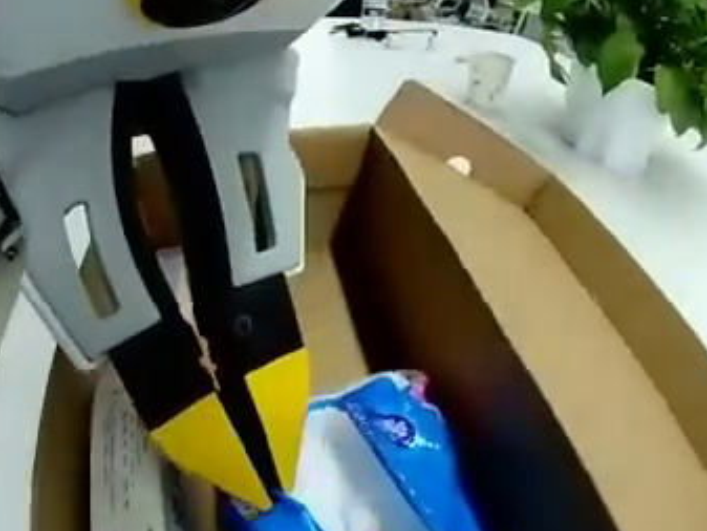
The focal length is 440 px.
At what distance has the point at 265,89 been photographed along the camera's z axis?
0.11m

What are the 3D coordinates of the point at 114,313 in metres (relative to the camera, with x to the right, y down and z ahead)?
(-0.055, 0.009, 0.091)

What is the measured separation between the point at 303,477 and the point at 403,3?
21.722 feet

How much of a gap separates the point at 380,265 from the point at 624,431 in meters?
0.15

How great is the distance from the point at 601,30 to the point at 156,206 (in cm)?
46.5

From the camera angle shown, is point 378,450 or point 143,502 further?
point 378,450

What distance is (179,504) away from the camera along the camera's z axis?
12.8 centimetres

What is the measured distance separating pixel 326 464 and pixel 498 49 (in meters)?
1.29

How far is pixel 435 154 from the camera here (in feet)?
0.96

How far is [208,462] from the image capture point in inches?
4.10

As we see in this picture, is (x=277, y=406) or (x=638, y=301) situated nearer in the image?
(x=277, y=406)

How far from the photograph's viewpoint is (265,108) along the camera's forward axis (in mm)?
109

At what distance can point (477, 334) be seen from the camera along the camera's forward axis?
152 millimetres

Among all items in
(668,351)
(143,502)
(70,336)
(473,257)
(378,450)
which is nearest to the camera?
(70,336)

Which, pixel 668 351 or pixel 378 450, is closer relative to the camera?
pixel 378 450

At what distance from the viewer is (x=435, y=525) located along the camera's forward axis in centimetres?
11.7

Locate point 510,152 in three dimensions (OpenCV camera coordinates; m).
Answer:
(0.112, -0.087, 0.307)

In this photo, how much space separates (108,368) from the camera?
0.15 metres

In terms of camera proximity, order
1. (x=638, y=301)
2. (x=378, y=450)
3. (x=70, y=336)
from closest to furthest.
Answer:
(x=70, y=336), (x=378, y=450), (x=638, y=301)

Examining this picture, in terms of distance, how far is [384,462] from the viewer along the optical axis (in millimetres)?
134

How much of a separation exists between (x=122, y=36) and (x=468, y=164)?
27.4 centimetres

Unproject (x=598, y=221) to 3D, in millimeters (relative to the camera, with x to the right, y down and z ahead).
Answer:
(168, -36, 276)

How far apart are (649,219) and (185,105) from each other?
1.528 ft
